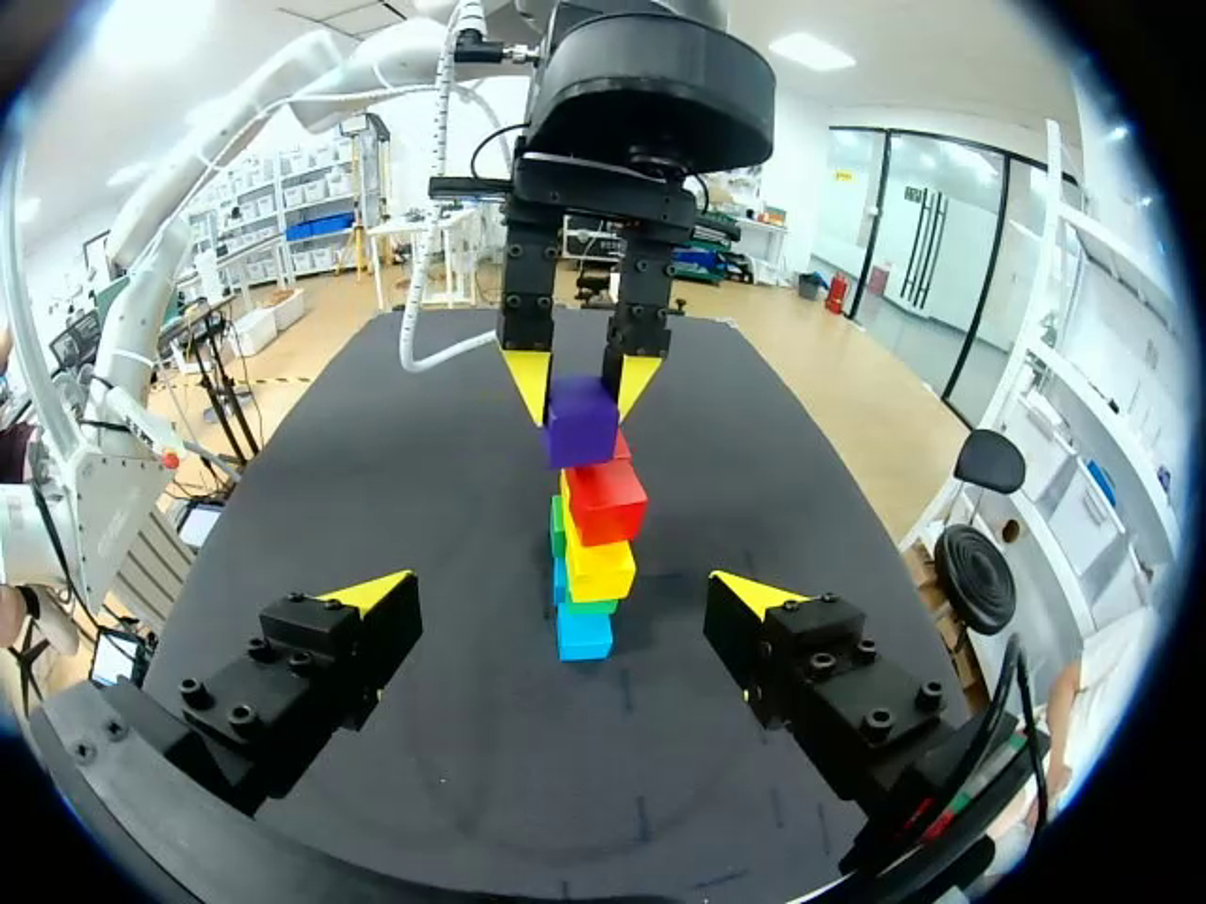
Input: To grasp the purple cube at (x=585, y=413), what opening width is needed? Write numbers in words.
Output: Thirty-three millimetres.
Input: depth from camera for the purple cube at (x=585, y=413)
Write numbers in words.
Output: One hundred seventy-six millimetres.
